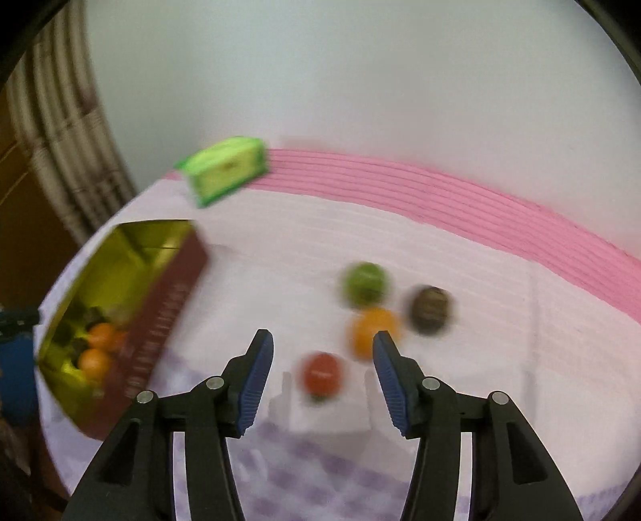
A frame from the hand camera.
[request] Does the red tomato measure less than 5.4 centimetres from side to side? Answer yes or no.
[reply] yes
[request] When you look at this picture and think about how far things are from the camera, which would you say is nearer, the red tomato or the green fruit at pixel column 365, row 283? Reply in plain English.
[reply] It's the red tomato.
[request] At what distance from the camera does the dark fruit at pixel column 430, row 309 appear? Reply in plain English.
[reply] Roughly 17.2 centimetres from the viewpoint.
